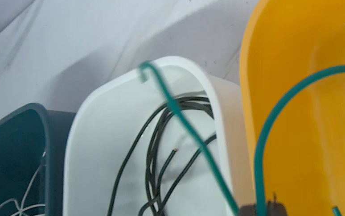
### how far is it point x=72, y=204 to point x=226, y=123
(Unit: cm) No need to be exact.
16

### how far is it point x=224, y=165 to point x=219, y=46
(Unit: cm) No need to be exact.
12

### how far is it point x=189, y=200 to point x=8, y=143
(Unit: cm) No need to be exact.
25

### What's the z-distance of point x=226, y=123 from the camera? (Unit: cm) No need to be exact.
16

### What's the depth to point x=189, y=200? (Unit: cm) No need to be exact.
27

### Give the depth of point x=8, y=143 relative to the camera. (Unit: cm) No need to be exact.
43

